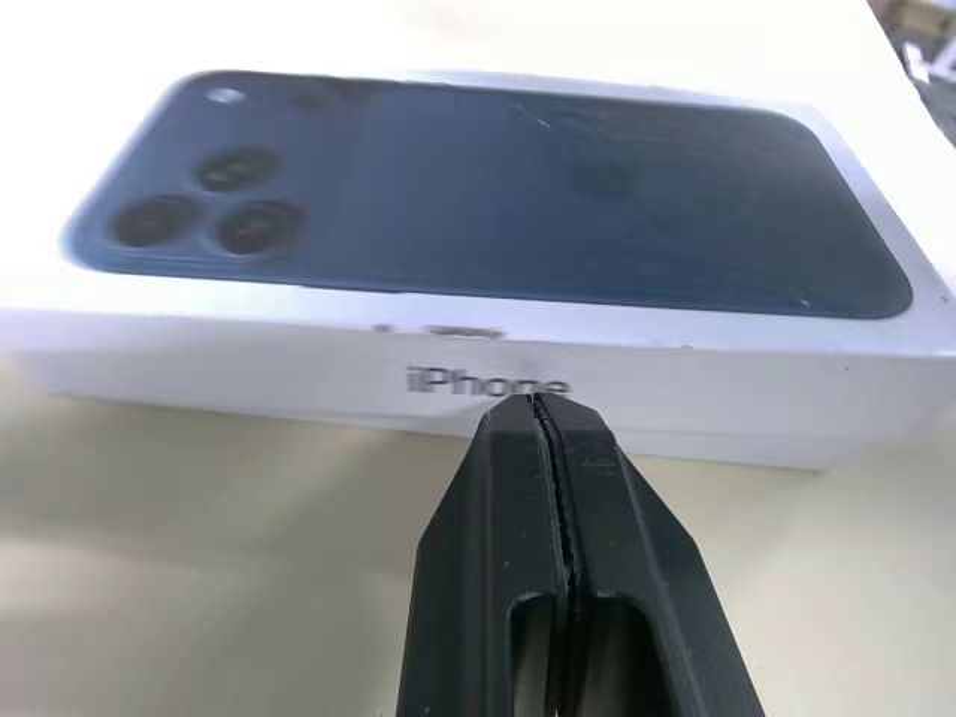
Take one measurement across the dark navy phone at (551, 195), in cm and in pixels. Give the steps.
Actual size ≈ 15.1 cm
Edge pixels: (115, 170), (865, 213)
Size in the image = √((865 - 115)² + (213 - 170)²) = 751 px
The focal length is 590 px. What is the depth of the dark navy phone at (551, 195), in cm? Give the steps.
Distance from the camera = focal length · actual size / size in the image = 590 · 15.1 / 751 = 11.9 cm
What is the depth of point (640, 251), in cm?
10.5
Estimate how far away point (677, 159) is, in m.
0.127
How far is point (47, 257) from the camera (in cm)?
9.7
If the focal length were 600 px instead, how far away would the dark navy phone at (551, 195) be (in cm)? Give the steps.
Distance from the camera = focal length · actual size / size in the image = 600 · 15.1 / 751 = 12.1 cm
